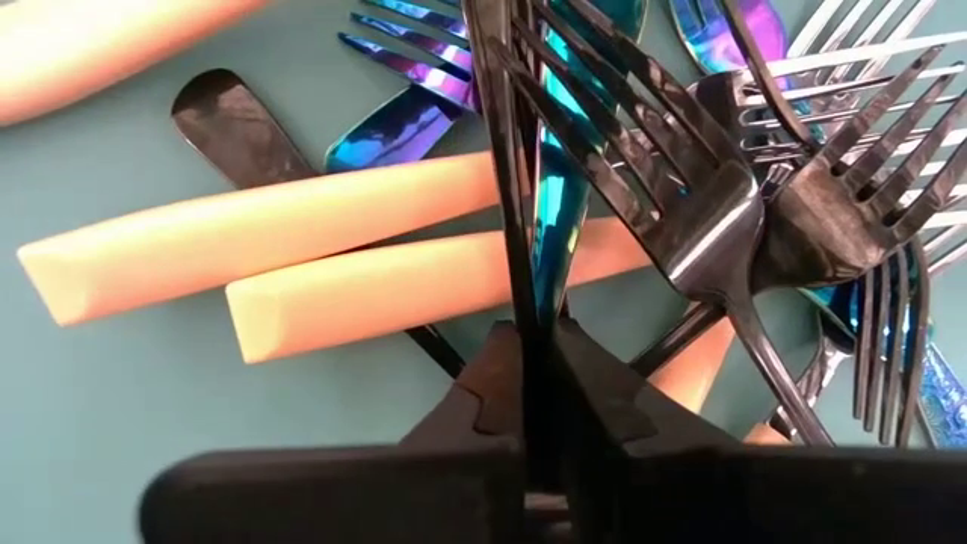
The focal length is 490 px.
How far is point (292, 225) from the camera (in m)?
0.10
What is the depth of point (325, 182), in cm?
9.7
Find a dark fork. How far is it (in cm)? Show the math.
Location: (697, 228)
Edges: (647, 250), (745, 164)
Size in pixels = sqrt((745 - 647)^2 + (250 - 164)^2) = 130 px
Real size: about 2.5 cm
Depth = focal length * real size / size in pixels = 490 * 2.5 / 130 = 9.4 cm
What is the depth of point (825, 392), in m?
0.14
